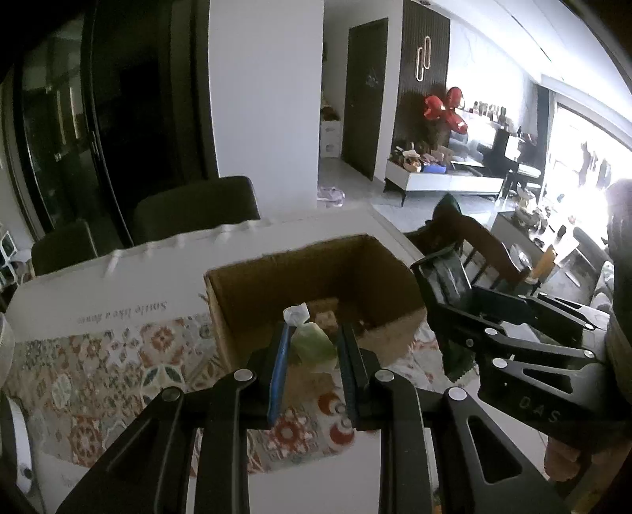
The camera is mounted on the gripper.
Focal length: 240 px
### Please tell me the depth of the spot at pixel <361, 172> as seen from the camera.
The camera is 118.1 in from the spot at pixel <361, 172>.

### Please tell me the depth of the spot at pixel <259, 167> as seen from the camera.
The camera is 50.0 in from the spot at pixel <259, 167>.

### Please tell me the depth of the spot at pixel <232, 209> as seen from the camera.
The camera is 25.2 in from the spot at pixel <232, 209>.

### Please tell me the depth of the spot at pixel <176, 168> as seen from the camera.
The camera is 48.4 in from the spot at pixel <176, 168>.

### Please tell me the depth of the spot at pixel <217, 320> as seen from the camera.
The camera is 9.4 in from the spot at pixel <217, 320>.

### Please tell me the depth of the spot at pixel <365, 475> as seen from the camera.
The camera is 8.7 in from the spot at pixel <365, 475>.

